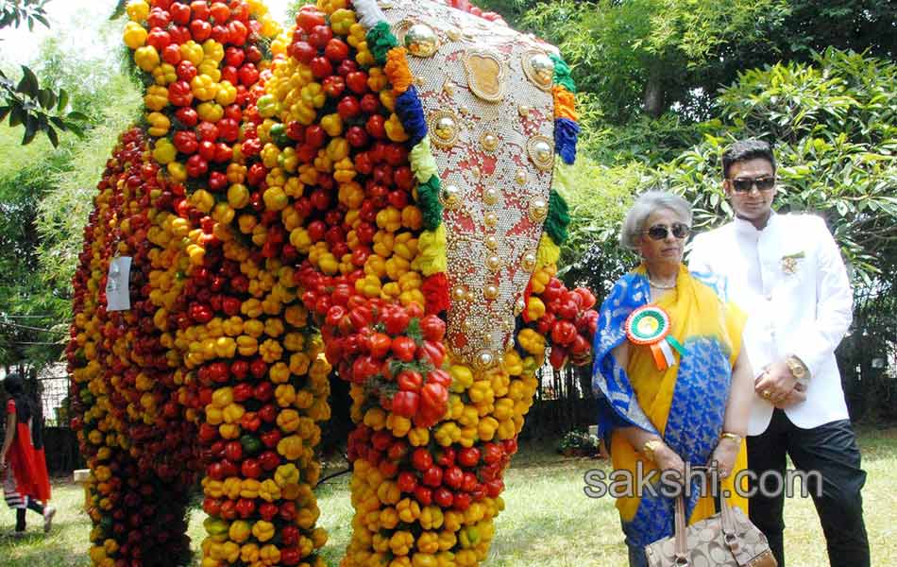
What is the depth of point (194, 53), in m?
2.795
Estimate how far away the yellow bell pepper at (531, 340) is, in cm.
245.7
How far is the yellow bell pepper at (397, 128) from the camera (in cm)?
227.9
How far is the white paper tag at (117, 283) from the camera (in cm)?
332.8
